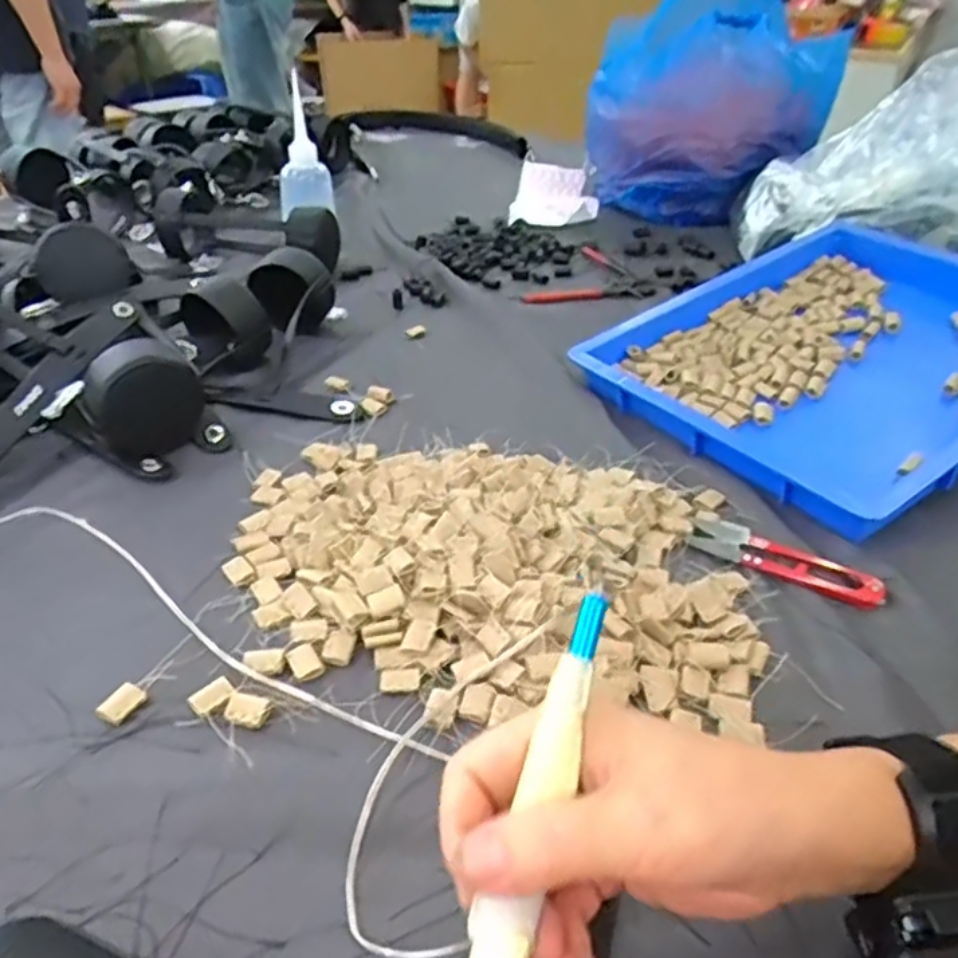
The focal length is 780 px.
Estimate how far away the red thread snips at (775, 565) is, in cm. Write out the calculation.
Opposite edges: (693, 527), (886, 602)
Real span ~ 12.4 cm
Span in pixels = sqrt((886 - 693)**2 + (602 - 527)**2) = 207 px
Depth = focal length * real span / span in pixels = 780 * 12.4 / 207 = 46.7 cm
